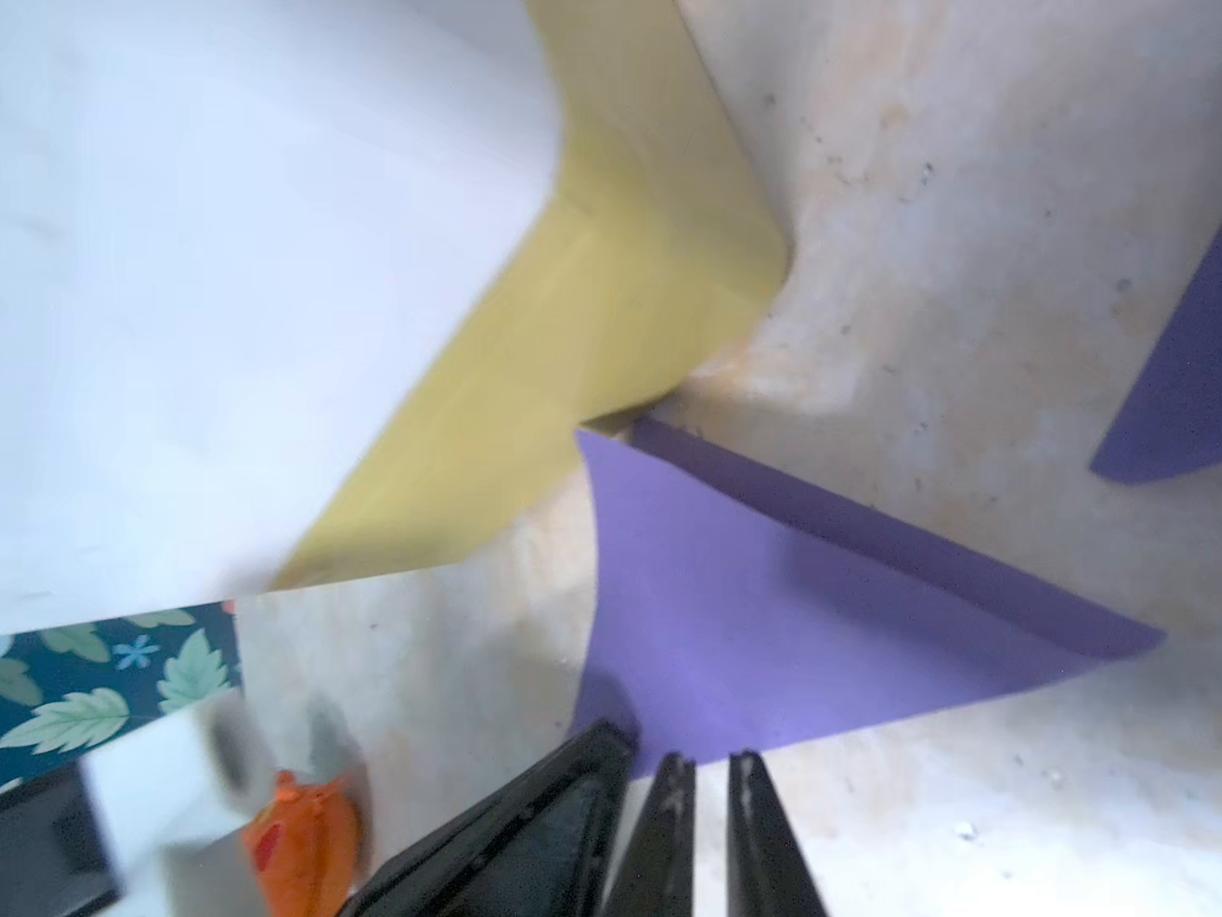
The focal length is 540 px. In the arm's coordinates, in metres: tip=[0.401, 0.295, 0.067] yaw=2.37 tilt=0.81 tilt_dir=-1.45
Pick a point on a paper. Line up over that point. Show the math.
Paper: pixel (790, 618)
Spot straight below the gripper: (834, 689)
Offset right in the image: about -0.010 m
Offset up in the image: about 0.016 m
Image right, in the arm's axes = (cos(yaw), sin(yaw)) = (cos(2.37), sin(2.37)) = (-0.717, 0.697)
Image up, in the arm's axes = (-sin(yaw), cos(yaw)) = (-0.697, -0.717)
Move = offset right * image right + offset up * image up = -0.010 * (-0.717, 0.697) + 0.016 * (-0.697, -0.717) = (-0.004, -0.018) m
New position = tip + move = (0.401, 0.295) + (-0.004, -0.018) = (0.397, 0.277) m
Distance to move = sqrt((-0.004)^2 + (-0.018)^2) = 0.018 m
Lined up to begin with (within 0.02 m)? 0.018 < 0.02, so yes
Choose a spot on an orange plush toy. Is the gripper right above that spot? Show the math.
Orange plush toy: pixel (305, 834)
Spot straight below the gripper: (834, 689)
Offset right in the image: about -0.292 m
Offset up in the image: about -0.132 m
Image right, in the arm's axes = (cos(yaw), sin(yaw)) = (cos(2.37), sin(2.37)) = (-0.717, 0.697)
Image up, in the arm's axes = (-sin(yaw), cos(yaw)) = (-0.697, -0.717)
Move = offset right * image right + offset up * image up = -0.292 * (-0.717, 0.697) + (-0.132) * (-0.697, -0.717) = (0.301, -0.109) m
New position = tip + move = (0.401, 0.295) + (0.301, -0.109) = (0.702, 0.186) m
Distance to move = sqrt(0.301^2 + (-0.109)^2) = 0.320 m
Lined up (within 0.02 m)? 0.320 >= 0.02, so no
